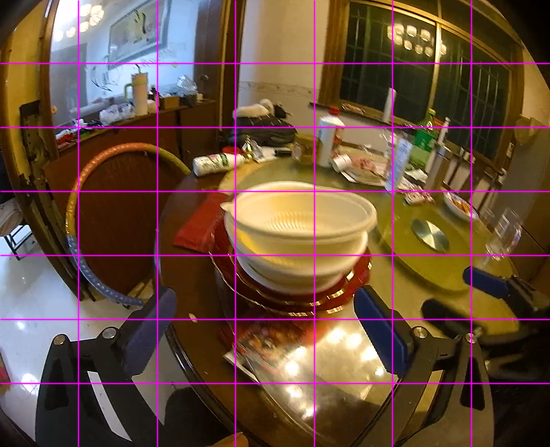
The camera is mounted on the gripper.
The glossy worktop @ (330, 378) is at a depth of 20 centimetres.
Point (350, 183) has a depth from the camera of 57 centimetres.
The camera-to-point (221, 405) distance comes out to 17 centimetres.
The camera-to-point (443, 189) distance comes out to 73 centimetres.
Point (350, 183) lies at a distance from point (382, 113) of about 141 centimetres.
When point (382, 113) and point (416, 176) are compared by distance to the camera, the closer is point (416, 176).
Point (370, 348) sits 23 centimetres from the camera.
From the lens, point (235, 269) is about 22 centimetres away.
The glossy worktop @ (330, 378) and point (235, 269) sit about 18 centimetres from each other.
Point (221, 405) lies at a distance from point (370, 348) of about 20 centimetres.
